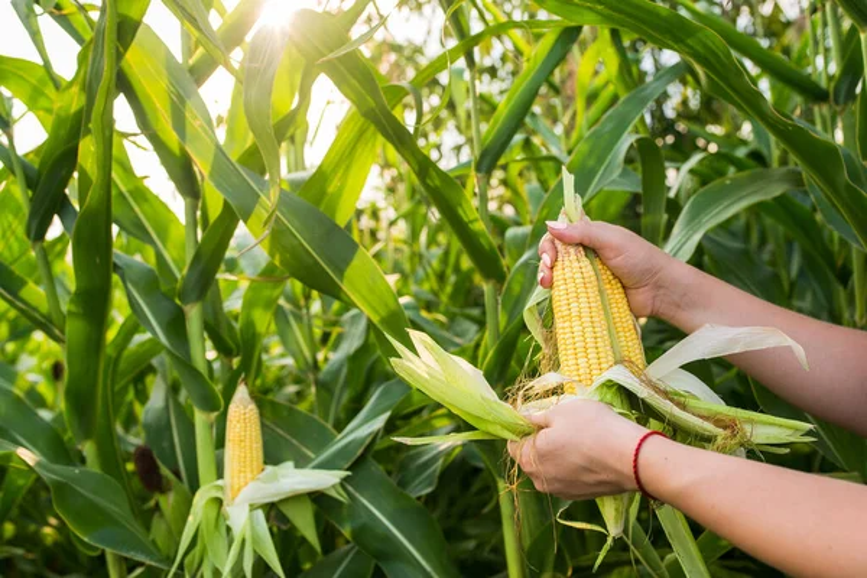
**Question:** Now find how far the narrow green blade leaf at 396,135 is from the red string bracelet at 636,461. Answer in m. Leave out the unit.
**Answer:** 0.55

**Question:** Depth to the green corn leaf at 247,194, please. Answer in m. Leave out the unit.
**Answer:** 1.52

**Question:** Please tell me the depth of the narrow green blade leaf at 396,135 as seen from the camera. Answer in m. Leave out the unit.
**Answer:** 1.53

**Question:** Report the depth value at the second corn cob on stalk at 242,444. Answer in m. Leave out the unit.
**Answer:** 1.54

